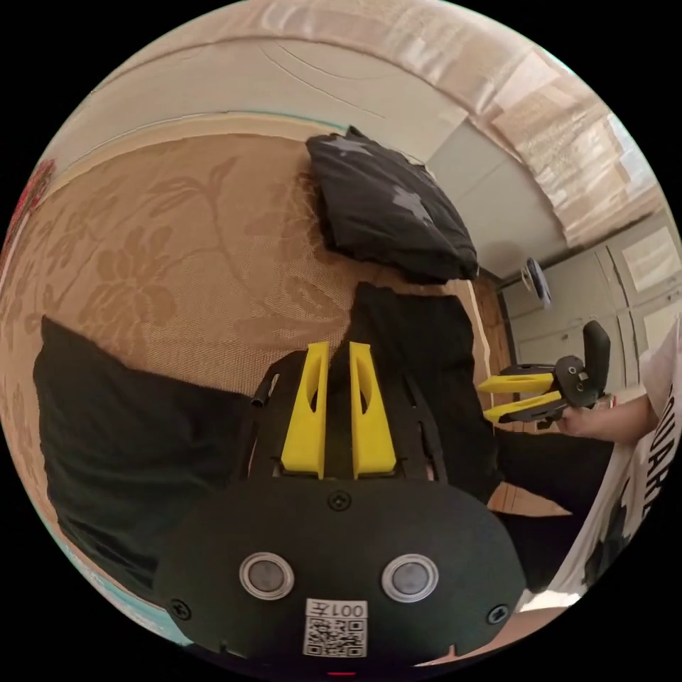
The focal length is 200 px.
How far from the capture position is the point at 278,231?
27.5 cm

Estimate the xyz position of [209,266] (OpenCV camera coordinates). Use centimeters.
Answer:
(-18.9, -11.3, 22.8)

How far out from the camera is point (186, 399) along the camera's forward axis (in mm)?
180

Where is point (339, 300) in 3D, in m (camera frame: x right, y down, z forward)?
(-0.008, -0.069, 0.289)

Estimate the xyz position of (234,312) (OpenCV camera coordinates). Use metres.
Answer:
(-0.142, -0.044, 0.231)

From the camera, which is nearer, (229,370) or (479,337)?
(229,370)

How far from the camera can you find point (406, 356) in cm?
28.7

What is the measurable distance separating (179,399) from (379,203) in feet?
1.169

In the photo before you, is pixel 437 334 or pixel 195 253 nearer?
pixel 195 253

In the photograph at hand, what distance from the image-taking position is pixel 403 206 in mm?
246

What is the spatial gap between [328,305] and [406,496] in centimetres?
25.9

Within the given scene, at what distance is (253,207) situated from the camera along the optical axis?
0.266 metres

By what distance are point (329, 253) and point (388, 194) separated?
13.2 cm

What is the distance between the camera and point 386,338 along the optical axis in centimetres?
27.9

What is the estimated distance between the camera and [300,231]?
28.9cm

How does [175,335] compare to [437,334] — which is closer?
[175,335]

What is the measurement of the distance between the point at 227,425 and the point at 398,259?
1.029 feet

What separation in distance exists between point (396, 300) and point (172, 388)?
1.095ft

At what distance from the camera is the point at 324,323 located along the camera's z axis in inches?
10.73

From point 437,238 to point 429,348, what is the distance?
17.1 cm

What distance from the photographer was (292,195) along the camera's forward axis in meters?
0.296
